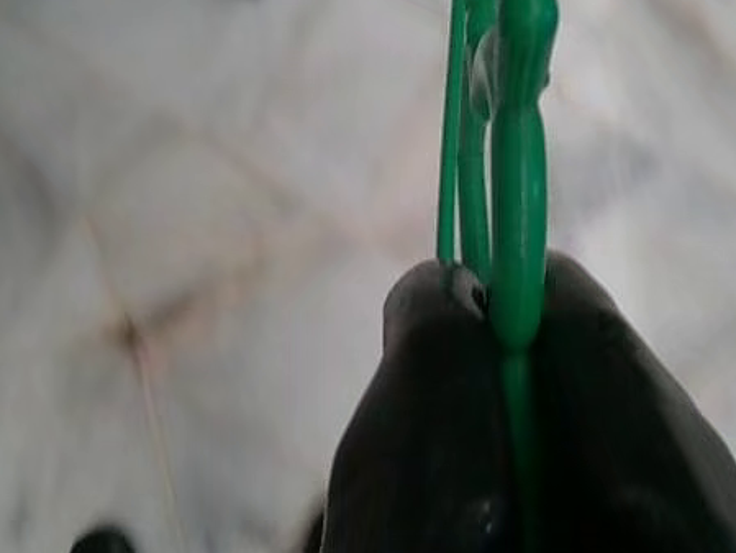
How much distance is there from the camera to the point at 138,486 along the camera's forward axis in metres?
0.668

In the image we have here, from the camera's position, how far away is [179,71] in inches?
31.29

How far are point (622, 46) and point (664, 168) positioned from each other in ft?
0.493

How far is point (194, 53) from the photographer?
79.5cm

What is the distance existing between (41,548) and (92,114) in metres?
0.488

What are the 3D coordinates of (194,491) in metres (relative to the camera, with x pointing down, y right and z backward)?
(0.214, -0.172, -0.662)

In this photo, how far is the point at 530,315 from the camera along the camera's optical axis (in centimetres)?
6.8

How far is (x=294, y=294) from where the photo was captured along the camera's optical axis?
693mm

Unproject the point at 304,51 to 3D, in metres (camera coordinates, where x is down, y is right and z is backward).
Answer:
(-0.259, -0.073, -0.766)

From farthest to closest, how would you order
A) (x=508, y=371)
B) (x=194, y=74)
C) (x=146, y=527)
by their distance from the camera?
(x=194, y=74), (x=146, y=527), (x=508, y=371)

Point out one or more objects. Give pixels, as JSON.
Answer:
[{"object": "green hanger", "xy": [505, 87]}]

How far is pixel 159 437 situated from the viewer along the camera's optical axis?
675mm

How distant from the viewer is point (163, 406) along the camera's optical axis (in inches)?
26.81

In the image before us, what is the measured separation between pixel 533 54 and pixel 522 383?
3.2 centimetres

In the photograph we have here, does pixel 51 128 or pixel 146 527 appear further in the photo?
pixel 51 128

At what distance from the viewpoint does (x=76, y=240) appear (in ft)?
2.477

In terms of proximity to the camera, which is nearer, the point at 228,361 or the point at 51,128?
the point at 228,361

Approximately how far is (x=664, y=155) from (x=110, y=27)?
0.674 metres
